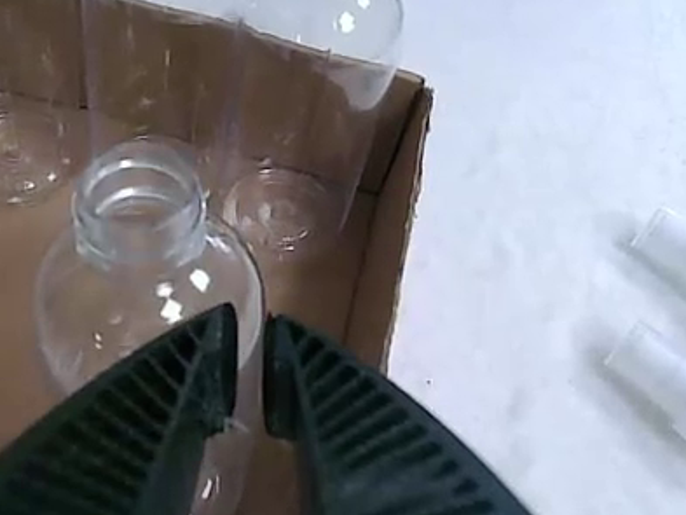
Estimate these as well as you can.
Q1. Work out how far pixel (685, 201) is from pixel (336, 116). [cm]
A1. 16.9 centimetres

Q2. I'd like the distance from the camera to pixel (665, 393). [cm]
A2. 25.1 centimetres

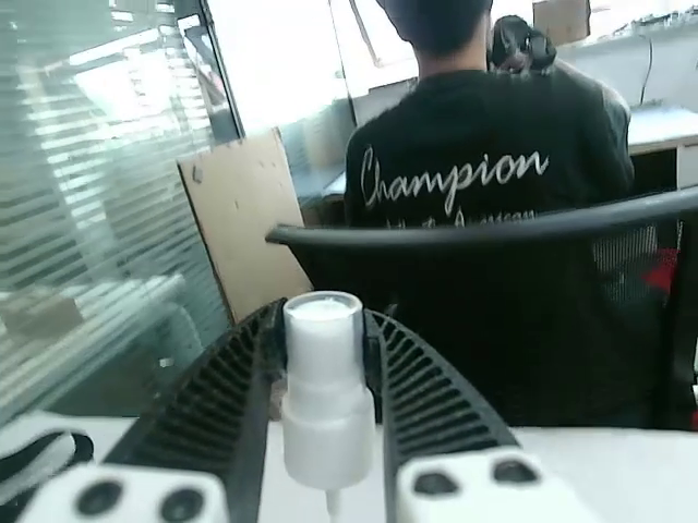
Q3. Work out how far pixel (639, 503) is from the black chair at (491, 328). [cm]
A3. 26.2 centimetres

Q4. I'd like the distance from the camera to the black chair at (491, 328). [cm]
A4. 62.9 centimetres

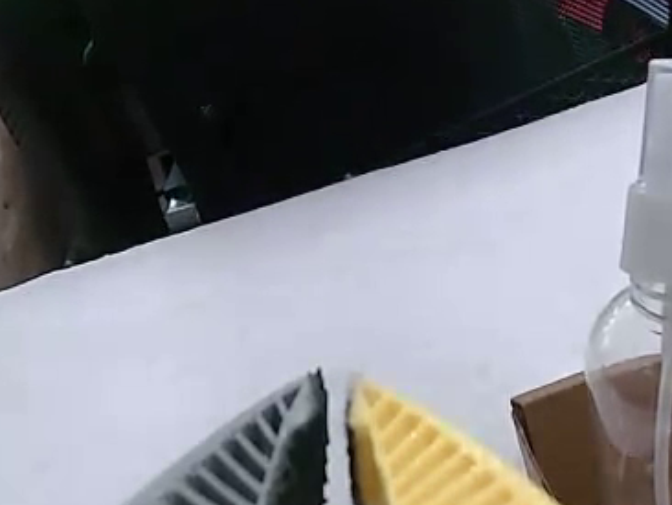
Q5. Work out how far pixel (204, 267) is from pixel (145, 21). [cm]
A5. 24.1 centimetres

Q6. I'd like the distance from the camera to pixel (142, 228). [cm]
A6. 182.7 centimetres

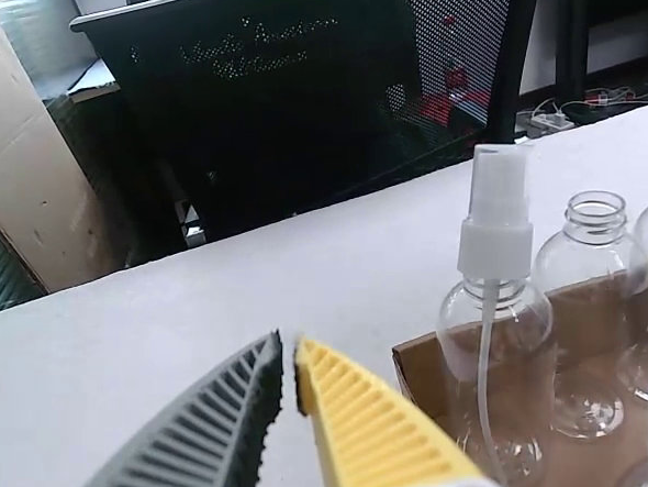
Q7. Work out how far the box wall at (419, 367) is from the capped bottle at (493, 319). [cm]
A7. 7.0 centimetres

Q8. I'd like the distance from the camera to the box wall at (419, 367). [cm]
A8. 23.6 centimetres

